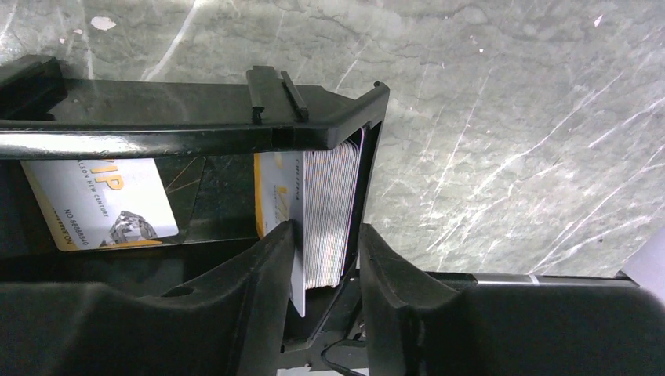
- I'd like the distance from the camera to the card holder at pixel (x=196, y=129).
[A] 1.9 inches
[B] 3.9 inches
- [B] 3.9 inches
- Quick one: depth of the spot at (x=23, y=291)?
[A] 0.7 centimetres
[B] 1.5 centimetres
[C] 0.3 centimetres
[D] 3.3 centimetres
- [D] 3.3 centimetres
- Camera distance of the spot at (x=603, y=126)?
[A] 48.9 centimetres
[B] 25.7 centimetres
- [B] 25.7 centimetres
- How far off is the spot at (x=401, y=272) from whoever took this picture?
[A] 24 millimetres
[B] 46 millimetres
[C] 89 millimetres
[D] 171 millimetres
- [C] 89 millimetres
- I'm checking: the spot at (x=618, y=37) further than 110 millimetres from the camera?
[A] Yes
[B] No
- [A] Yes
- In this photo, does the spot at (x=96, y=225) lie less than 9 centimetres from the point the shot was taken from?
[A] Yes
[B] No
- [B] No
